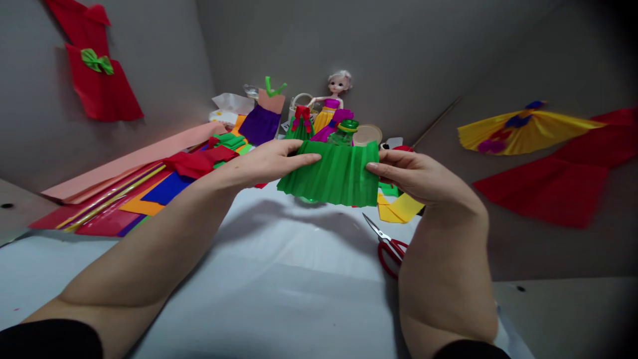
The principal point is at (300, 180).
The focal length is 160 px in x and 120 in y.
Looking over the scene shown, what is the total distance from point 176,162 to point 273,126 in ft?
0.987

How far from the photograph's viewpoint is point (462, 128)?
412mm

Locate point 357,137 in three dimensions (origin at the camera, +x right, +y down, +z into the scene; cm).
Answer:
(22.5, -22.5, 61.3)

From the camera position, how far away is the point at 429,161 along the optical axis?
0.635 feet

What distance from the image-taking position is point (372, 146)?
0.214m

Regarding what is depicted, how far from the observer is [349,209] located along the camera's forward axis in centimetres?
37.6

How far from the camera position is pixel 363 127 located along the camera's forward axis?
574 mm

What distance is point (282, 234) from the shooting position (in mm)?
296

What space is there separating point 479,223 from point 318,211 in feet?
0.800

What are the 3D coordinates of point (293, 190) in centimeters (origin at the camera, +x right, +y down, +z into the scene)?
(-1.1, 2.4, 27.1)

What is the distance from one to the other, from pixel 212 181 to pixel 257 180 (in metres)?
0.045

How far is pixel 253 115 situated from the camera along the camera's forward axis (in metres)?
0.498

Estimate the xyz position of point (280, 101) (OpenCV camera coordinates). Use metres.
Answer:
(-0.058, -0.304, 0.450)

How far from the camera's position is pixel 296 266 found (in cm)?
25.2

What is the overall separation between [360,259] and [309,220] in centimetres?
12.9

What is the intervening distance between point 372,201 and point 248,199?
257 mm

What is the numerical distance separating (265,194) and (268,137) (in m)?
0.266

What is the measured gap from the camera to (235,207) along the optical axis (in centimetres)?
32.8
